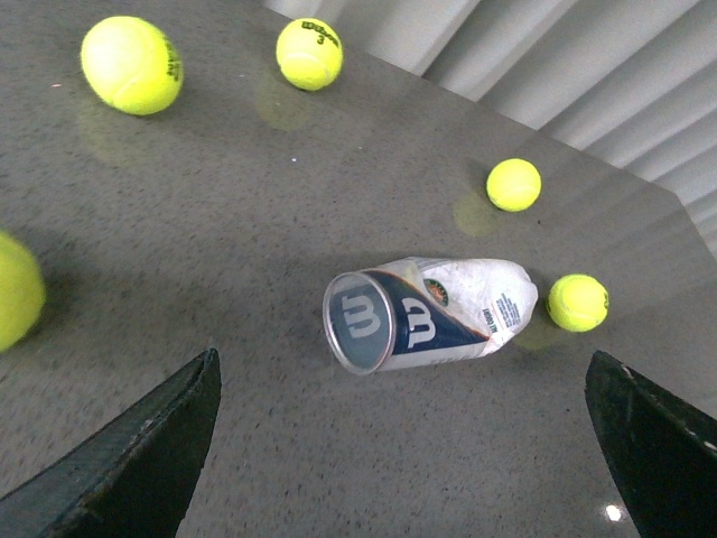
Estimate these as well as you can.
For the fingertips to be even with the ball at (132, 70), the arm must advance 26.3 centimeters.
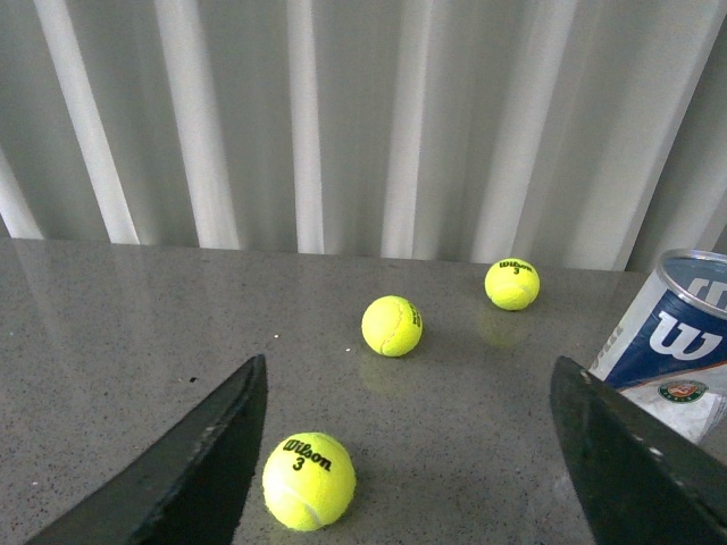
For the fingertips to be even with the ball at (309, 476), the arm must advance 12.6 centimeters.
